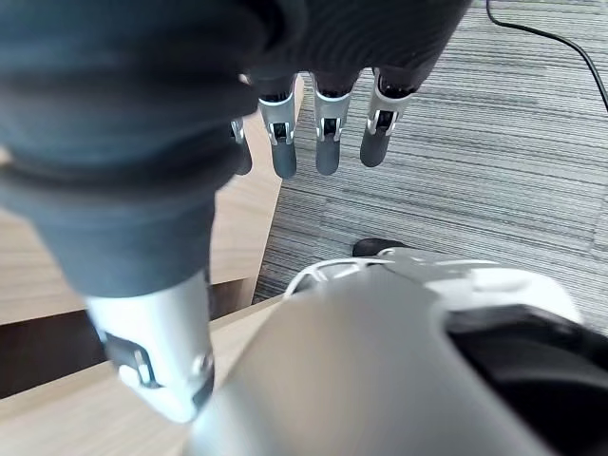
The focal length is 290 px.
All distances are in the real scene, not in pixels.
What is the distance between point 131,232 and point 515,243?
2.057 feet

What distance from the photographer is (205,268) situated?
67mm

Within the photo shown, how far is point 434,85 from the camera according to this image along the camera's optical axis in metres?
0.56

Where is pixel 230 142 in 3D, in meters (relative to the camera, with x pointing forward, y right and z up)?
(0.057, -0.013, 0.019)

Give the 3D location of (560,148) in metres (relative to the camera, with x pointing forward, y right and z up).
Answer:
(0.496, 0.461, 0.157)

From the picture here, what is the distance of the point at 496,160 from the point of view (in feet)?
1.73

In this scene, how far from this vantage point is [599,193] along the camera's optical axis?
0.47 m

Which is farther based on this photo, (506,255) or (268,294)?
(268,294)

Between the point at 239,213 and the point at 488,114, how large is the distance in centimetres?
49.5

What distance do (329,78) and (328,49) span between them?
80 mm

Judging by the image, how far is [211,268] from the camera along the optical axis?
47.4 centimetres

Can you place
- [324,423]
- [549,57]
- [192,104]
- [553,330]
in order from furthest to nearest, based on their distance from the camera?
1. [549,57]
2. [553,330]
3. [324,423]
4. [192,104]

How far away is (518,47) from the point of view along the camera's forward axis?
519 mm

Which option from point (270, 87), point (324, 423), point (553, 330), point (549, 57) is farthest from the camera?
point (549, 57)

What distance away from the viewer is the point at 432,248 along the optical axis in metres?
0.56

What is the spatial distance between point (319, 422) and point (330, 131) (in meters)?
0.16

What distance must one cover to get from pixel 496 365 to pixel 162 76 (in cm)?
18.2

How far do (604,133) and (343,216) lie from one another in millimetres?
462

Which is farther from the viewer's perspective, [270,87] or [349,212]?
[349,212]

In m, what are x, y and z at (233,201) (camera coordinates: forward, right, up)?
(0.489, -0.106, 0.063)

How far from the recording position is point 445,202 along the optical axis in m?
0.55

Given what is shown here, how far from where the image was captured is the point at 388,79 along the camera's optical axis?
0.382 feet

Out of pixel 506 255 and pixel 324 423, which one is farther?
pixel 506 255
